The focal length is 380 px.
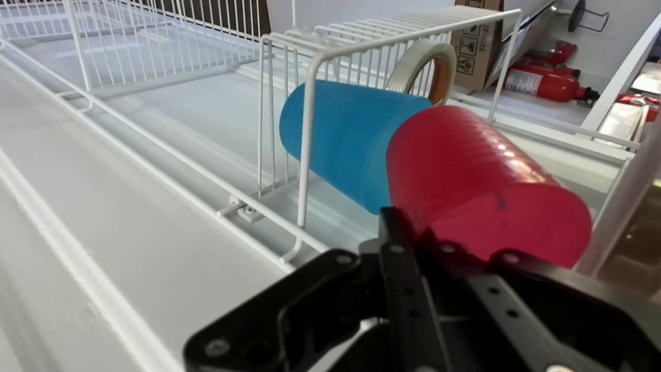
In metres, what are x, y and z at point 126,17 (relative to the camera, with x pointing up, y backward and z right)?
(0.373, -0.828, -0.449)

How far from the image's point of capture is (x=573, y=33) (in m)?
1.040

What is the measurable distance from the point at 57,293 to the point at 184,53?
1.647ft

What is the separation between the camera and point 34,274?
22.1 cm

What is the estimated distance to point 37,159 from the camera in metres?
0.315

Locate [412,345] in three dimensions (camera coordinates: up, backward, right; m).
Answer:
(-0.031, -0.076, 0.016)

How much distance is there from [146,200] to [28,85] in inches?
13.29

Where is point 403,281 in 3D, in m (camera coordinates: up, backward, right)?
(-0.025, -0.101, 0.019)

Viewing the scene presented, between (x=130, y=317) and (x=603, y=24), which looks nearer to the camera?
(x=130, y=317)

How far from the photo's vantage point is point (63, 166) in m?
0.307

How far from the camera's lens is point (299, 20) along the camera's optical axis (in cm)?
127.4

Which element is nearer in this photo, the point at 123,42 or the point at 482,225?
the point at 482,225

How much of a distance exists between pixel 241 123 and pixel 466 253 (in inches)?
12.93

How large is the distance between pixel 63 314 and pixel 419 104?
0.737 feet

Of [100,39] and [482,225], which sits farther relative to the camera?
[100,39]

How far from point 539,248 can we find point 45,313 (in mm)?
240

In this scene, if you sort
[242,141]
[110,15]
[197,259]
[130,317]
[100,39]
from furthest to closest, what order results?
[110,15] > [100,39] > [242,141] > [197,259] > [130,317]

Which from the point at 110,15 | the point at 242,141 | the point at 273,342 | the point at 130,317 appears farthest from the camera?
the point at 110,15

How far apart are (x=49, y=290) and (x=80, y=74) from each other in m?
0.416

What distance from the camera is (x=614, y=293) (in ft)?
0.336

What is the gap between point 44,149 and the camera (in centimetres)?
33.1

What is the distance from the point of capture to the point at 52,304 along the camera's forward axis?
204 mm

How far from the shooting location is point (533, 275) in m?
0.111
